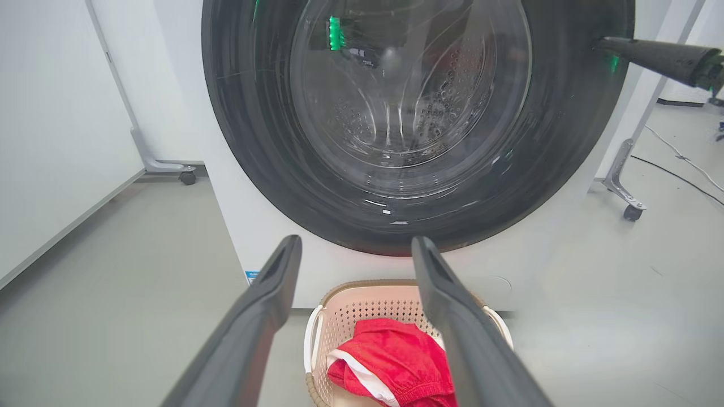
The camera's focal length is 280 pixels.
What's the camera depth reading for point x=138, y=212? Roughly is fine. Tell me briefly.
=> 37 inches, roughly.
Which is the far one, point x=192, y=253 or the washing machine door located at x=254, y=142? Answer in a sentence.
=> Point x=192, y=253 is the farther one.
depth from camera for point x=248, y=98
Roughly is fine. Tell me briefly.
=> About 13 inches.
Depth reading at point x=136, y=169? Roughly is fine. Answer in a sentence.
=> The depth is 40 inches.
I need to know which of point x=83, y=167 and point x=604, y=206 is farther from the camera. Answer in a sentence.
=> Point x=604, y=206 is farther.
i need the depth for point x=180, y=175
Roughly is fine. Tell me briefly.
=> Close to 43 inches.
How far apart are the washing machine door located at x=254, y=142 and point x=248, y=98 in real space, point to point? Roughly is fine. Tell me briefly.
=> About 2 inches, straight-line.
